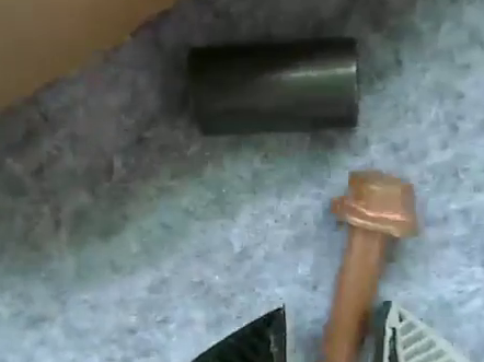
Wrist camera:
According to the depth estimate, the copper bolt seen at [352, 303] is 11 cm from the camera.
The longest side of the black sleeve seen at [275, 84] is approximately 3 cm.
